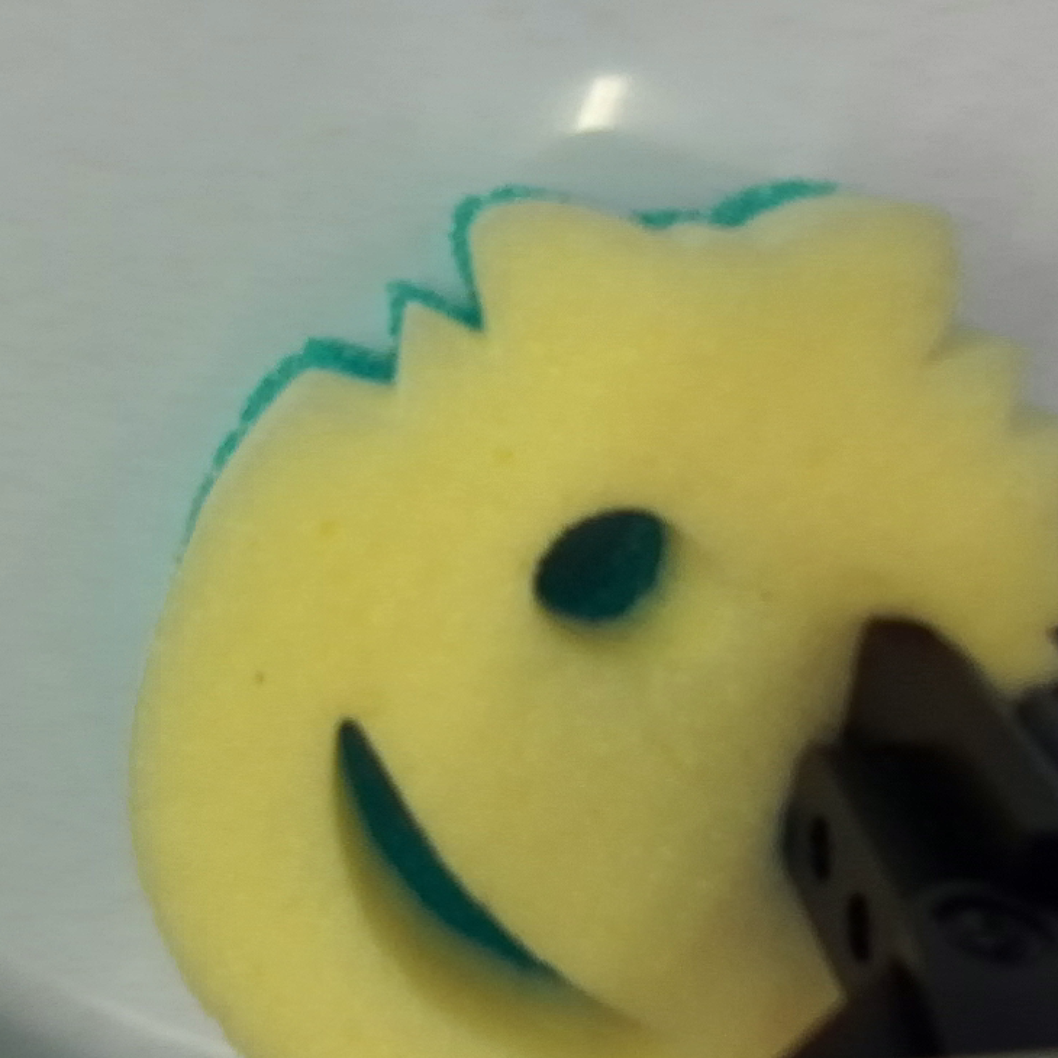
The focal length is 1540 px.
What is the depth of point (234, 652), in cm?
14.1
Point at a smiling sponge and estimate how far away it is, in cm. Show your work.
Pixel: (454, 828)
Opposite edges: (250, 405), (790, 780)
Apparent size = √((790 − 250)² + (780 − 405)²) = 657 px
True size ≈ 6.3 cm
Depth = focal length × true size / apparent size = 1540 × 6.3 / 657 = 14.8 cm
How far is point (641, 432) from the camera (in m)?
0.14
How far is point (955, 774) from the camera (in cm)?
12.9
